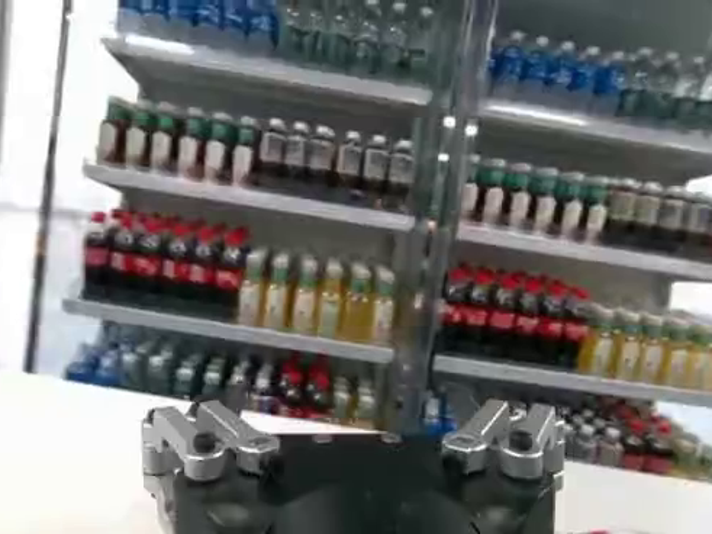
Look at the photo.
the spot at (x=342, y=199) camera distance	4 feet
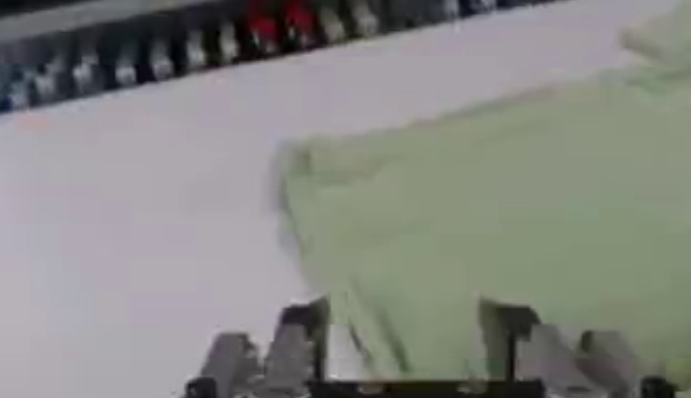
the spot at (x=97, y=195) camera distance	2 feet
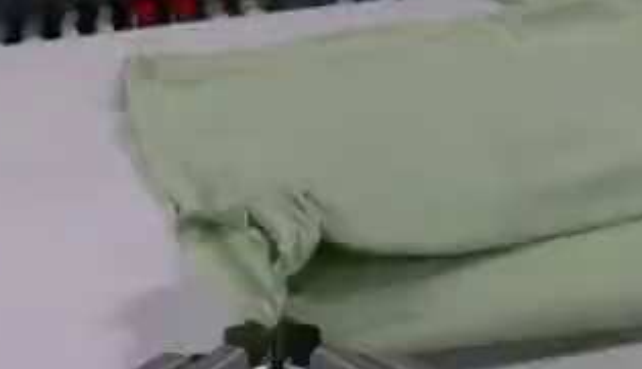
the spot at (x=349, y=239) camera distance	1 foot
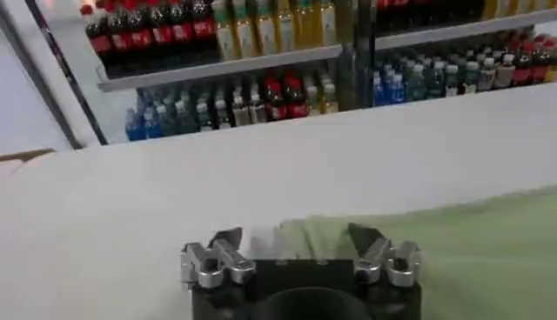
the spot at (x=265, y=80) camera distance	4 feet
